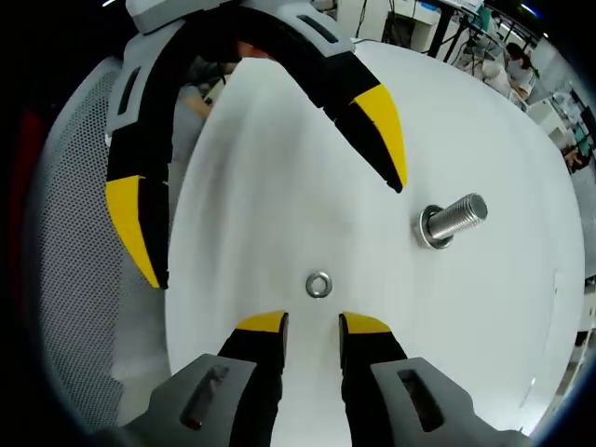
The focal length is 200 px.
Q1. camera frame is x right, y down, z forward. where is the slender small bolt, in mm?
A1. 94, -3, 115

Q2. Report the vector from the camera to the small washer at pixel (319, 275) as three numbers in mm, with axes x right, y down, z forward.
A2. 11, 35, 144

